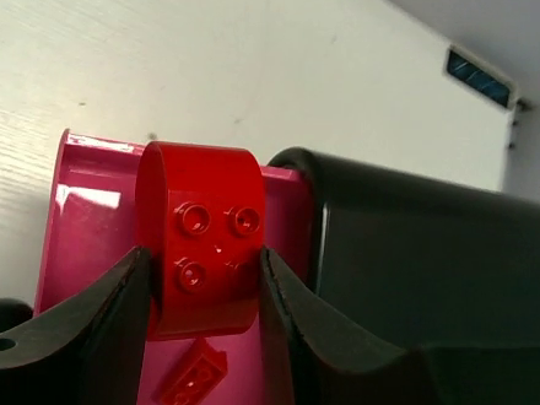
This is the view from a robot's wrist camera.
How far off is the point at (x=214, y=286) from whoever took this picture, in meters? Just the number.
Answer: 0.138
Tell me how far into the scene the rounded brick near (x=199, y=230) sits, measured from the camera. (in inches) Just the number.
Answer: 5.3
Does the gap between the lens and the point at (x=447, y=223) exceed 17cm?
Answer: Yes.
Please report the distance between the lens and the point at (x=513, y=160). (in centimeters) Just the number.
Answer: 62.6
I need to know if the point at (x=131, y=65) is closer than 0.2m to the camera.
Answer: No.
